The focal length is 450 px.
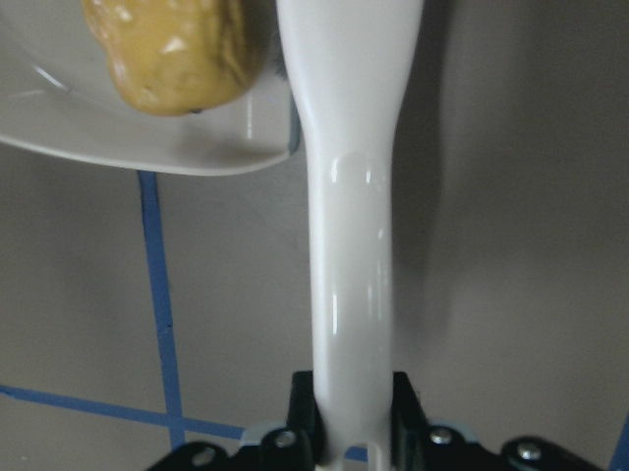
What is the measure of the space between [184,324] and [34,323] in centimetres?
9.5

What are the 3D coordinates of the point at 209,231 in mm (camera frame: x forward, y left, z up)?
(221, 54, 1)

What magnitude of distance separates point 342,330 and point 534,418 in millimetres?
151

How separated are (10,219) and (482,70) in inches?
9.51

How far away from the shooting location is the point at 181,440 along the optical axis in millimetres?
274

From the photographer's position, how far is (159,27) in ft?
0.474

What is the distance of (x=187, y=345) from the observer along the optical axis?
0.248 m

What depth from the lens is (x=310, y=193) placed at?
5.22 inches

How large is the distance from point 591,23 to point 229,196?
0.160 metres

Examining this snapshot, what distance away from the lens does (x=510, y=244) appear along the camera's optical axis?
197mm

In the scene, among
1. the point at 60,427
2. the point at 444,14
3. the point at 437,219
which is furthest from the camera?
the point at 60,427

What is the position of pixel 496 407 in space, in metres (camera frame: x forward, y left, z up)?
(0.227, -0.088, -0.088)

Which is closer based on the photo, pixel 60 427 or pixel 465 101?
pixel 465 101

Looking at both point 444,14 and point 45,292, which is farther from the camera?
point 45,292

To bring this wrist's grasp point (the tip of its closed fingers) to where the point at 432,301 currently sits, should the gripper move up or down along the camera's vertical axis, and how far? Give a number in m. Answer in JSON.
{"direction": "up", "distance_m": 0.027}

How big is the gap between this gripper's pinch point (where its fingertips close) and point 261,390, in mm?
103

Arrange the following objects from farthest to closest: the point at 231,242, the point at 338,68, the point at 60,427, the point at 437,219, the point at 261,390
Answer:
the point at 60,427 → the point at 261,390 → the point at 231,242 → the point at 437,219 → the point at 338,68

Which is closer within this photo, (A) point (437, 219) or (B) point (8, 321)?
(A) point (437, 219)

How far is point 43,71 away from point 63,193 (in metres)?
0.059

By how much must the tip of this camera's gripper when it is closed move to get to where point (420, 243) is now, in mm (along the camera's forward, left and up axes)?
(44, -34, 55)

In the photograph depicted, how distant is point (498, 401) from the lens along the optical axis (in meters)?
0.225

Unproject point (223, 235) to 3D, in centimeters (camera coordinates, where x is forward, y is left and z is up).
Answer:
(22.1, 4.7, -0.2)

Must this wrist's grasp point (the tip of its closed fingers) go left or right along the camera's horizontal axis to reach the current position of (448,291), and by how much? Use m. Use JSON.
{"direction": "right", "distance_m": 0.048}

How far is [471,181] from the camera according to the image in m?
0.190

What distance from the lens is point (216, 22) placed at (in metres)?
0.145

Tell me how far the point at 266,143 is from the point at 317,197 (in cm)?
7.4

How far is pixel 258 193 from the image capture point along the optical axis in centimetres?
20.9
